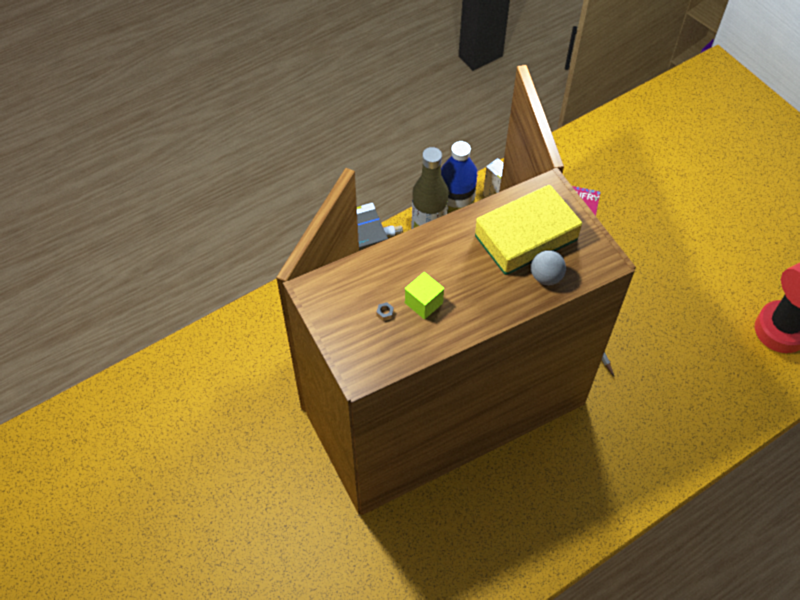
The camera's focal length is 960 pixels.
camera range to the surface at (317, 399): 1.3 m.
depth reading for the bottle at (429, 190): 1.6 m.
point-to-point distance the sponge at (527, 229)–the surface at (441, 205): 0.4 m.
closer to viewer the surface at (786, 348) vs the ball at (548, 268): The ball at (548, 268).
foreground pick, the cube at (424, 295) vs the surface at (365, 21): The cube at (424, 295).
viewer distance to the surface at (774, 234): 1.7 m.
